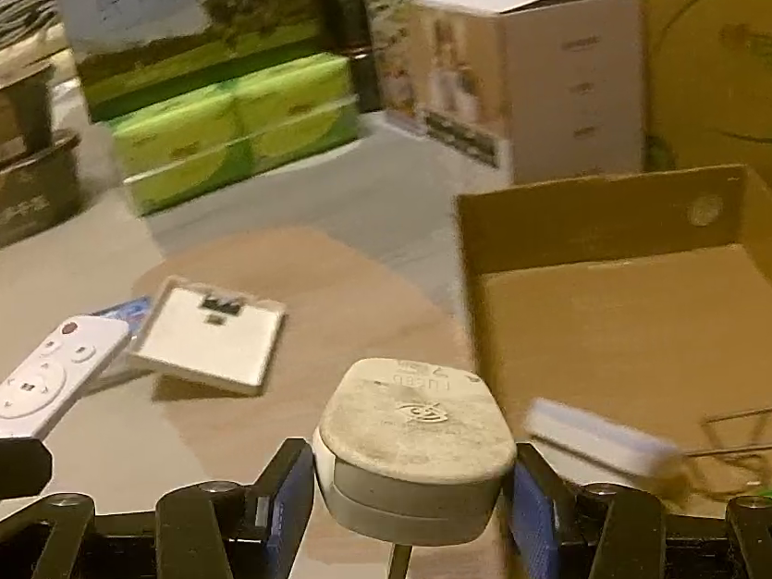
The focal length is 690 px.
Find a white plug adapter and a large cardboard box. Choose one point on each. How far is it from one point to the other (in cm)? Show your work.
White plug adapter: pixel (412, 443), depth ≈ 12.9 cm
Large cardboard box: pixel (649, 301), depth ≈ 43.5 cm
Offset in the image plane ≈ 15.9 cm
Depth offset = 43.5 − 12.9 = 30.6 cm
Total distance = √(offset in the image plane² + depth offset²) = √(15.9² + 30.6²) = 34.5 cm
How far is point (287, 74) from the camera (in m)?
0.694
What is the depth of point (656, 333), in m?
0.406
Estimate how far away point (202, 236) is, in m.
0.608
